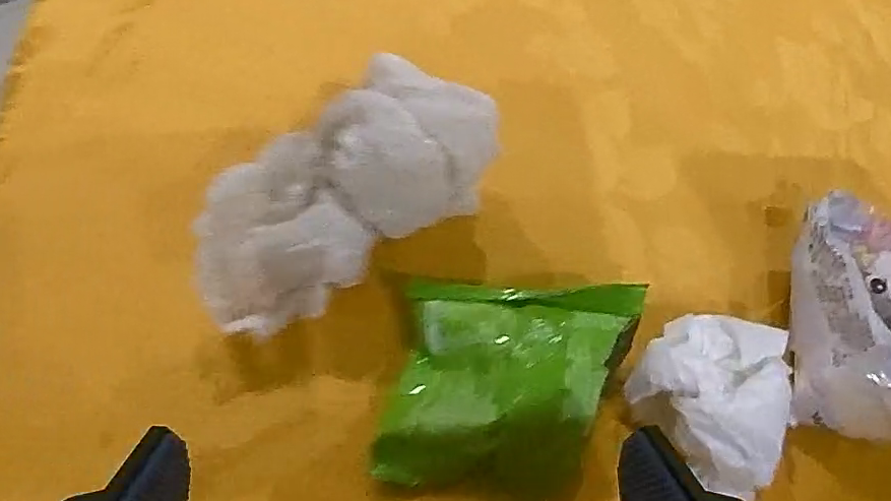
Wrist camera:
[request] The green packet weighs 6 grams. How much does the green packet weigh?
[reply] The green packet weighs 6 grams.
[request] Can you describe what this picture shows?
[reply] A shiny green packet, two crumpled whitish wads and a partly visible printed plastic packet lie on a yellow-orange surface, with dark gripper tips at the bottom edge.
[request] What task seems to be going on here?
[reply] Picking up litter or small items
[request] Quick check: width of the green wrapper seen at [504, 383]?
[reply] 4.9 cm
